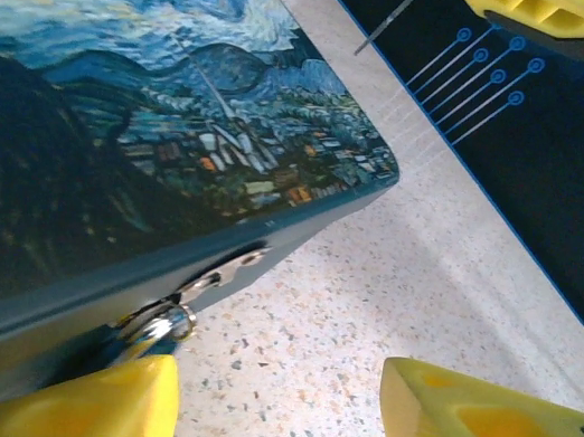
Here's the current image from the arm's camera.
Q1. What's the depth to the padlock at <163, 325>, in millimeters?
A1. 82

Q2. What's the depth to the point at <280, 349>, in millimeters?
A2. 166

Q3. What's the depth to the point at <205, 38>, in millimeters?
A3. 98

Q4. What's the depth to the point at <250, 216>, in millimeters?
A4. 77

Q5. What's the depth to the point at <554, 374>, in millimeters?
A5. 357

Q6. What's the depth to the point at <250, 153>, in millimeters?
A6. 86

